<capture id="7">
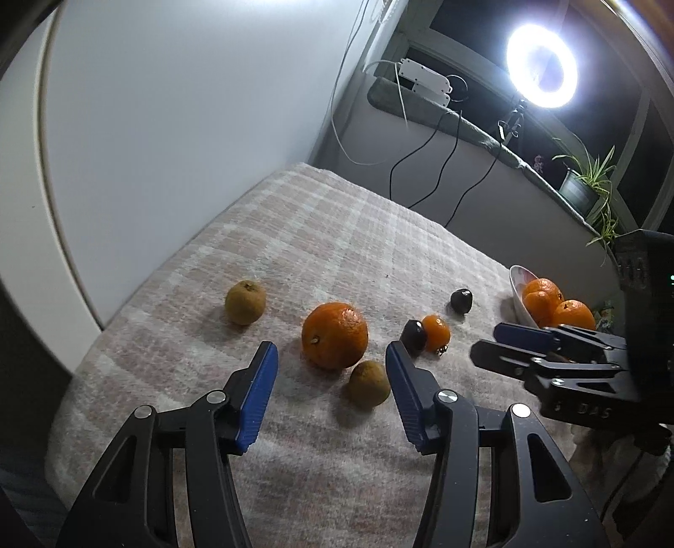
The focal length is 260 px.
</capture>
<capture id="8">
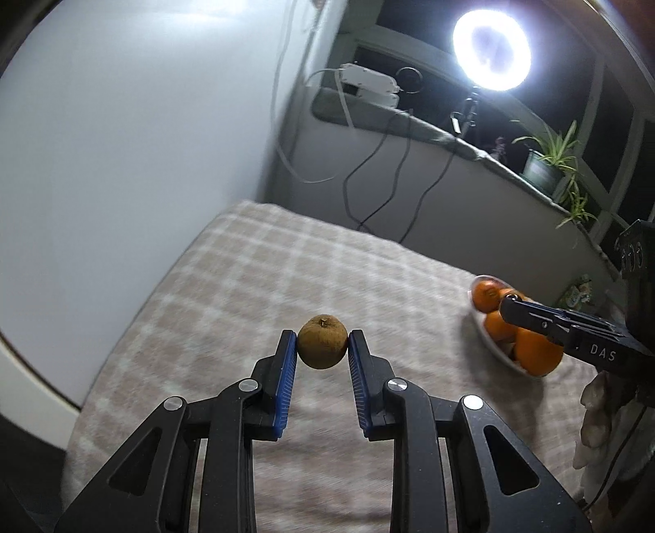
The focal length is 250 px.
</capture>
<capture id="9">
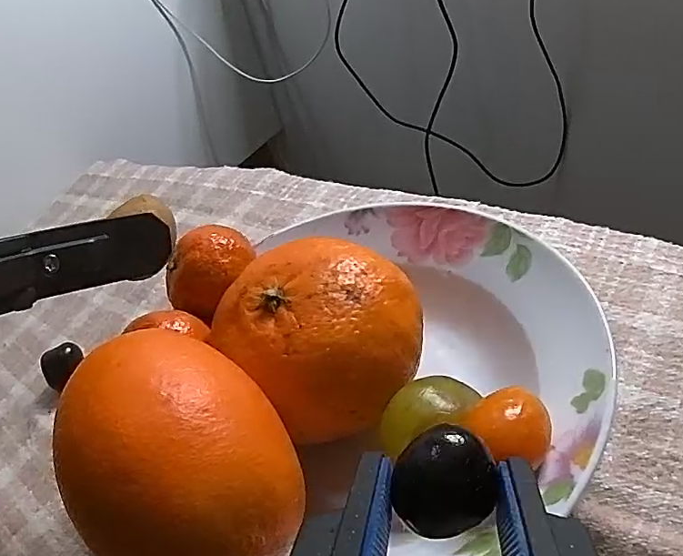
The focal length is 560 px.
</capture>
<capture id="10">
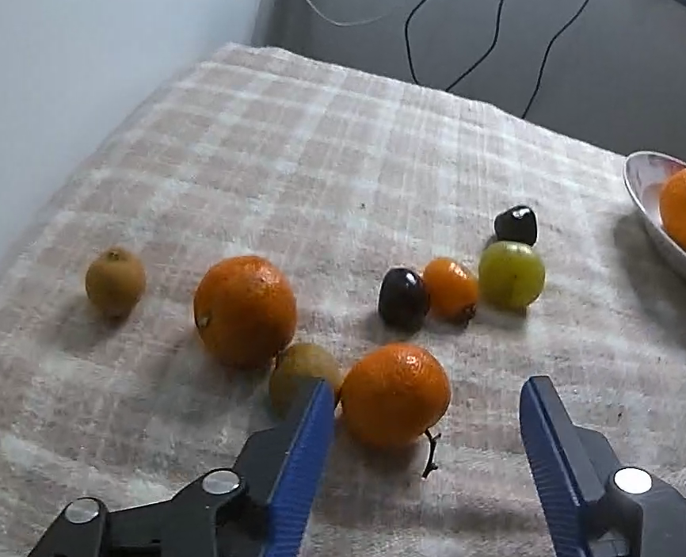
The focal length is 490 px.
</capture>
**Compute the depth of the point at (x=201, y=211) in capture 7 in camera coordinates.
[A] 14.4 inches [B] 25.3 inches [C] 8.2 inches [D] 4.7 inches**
[C]

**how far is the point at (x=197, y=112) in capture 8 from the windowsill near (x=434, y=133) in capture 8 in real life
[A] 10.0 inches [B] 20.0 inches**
[B]

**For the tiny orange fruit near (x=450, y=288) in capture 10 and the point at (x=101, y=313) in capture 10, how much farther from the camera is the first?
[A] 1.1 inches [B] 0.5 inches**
[A]

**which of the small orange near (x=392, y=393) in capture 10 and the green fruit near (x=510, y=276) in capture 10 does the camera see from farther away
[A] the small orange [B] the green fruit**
[B]

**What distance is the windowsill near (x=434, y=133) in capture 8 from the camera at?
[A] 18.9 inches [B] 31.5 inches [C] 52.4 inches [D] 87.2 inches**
[A]

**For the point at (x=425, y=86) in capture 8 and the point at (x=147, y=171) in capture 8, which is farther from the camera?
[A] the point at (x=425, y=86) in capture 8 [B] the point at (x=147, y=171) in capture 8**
[A]

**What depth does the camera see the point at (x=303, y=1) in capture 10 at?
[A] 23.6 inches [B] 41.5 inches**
[A]

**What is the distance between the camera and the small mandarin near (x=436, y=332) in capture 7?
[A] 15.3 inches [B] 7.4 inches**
[B]

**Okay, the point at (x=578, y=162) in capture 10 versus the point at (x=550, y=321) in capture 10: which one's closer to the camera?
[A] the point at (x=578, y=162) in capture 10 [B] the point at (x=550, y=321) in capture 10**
[B]

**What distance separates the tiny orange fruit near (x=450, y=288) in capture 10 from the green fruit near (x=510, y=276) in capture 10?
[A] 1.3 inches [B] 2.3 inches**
[A]

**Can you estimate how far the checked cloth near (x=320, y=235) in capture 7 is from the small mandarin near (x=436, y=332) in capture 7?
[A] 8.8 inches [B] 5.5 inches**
[B]

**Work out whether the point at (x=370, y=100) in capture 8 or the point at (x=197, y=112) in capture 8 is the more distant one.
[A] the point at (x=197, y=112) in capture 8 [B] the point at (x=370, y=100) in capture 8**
[B]

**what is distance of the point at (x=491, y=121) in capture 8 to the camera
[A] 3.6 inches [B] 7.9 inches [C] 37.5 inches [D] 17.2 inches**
[C]

